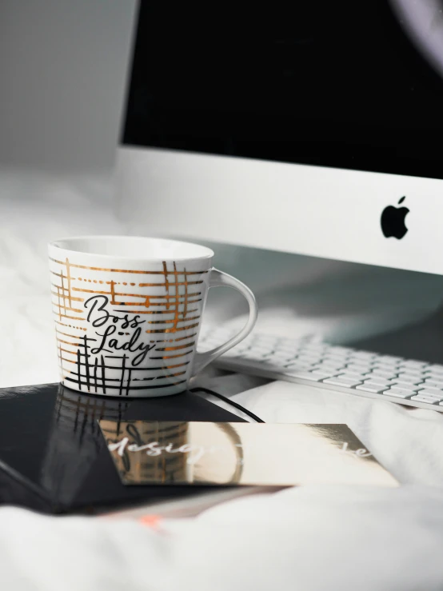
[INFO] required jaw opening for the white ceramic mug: 114mm.
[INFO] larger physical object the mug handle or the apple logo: The mug handle.
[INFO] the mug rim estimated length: 97mm.
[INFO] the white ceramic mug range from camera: 586mm.
